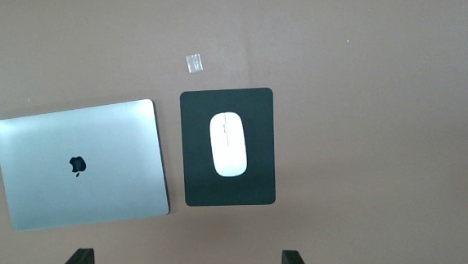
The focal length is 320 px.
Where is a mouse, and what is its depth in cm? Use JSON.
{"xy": [227, 131], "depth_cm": 55.9}
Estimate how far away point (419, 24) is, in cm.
52.5
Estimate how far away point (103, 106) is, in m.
0.56
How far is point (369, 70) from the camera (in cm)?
53.7
